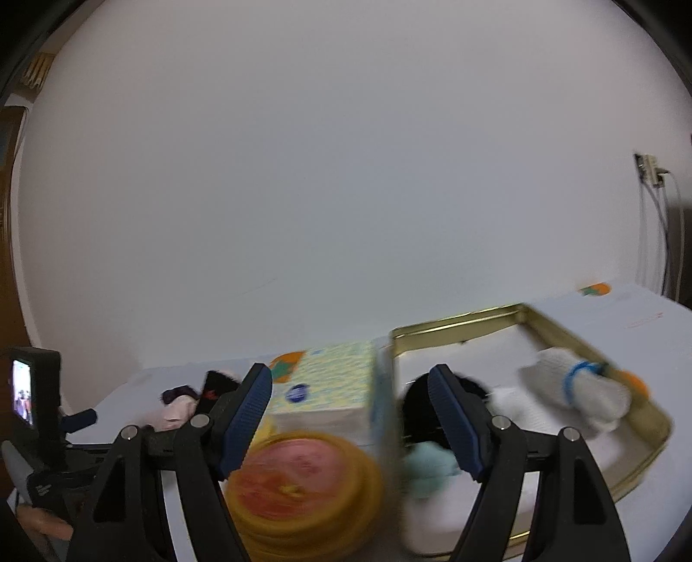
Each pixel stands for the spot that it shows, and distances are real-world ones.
The spot at (120, 247) and the spot at (479, 413) are 0.637 meters apart.
Taking the spot at (242, 449) as the reference, the spot at (535, 163) is farther away by 0.251 meters.
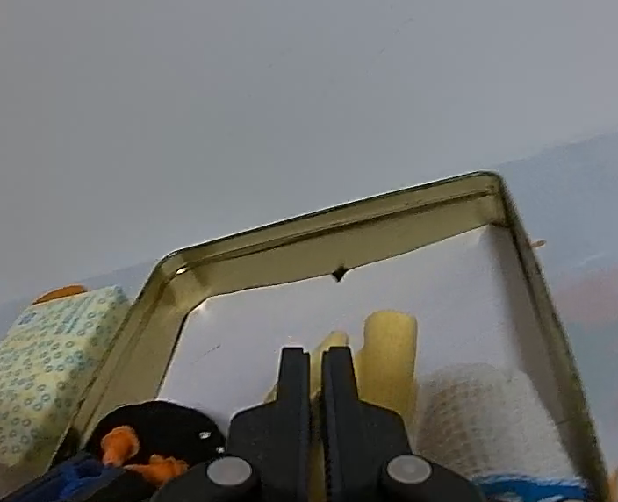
The spot at (289, 473) and the spot at (360, 254) are 0.224 meters apart.
Taking the spot at (233, 326) as the reference, the spot at (139, 163) is farther away by 0.082 meters.
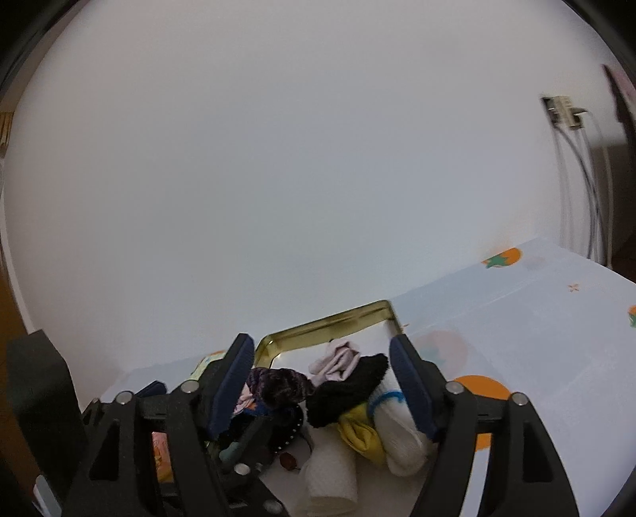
The spot at (476, 251) and the spot at (518, 360) are 0.273 meters apart.
Taking the spot at (518, 360) as the reference, the spot at (476, 251) is farther away by 0.219 meters.
